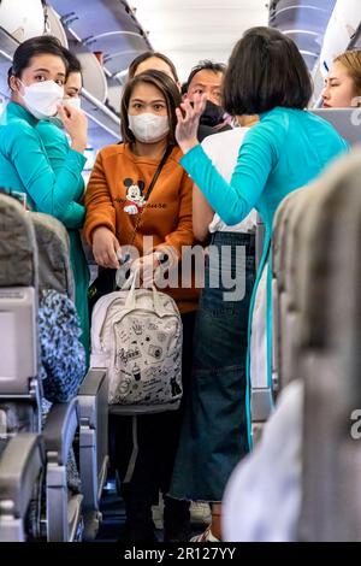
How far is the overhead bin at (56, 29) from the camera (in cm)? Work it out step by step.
Opposite edges: (49, 5), (65, 47)
Physical size ≈ 29.6 cm
Apparent size = √((65 − 49)² + (47 − 5)²) = 45 px
Focal length ≈ 1600 px
Distance = focal length × physical size / apparent size = 1600 × 29.6 / 45 = 1052.4 cm
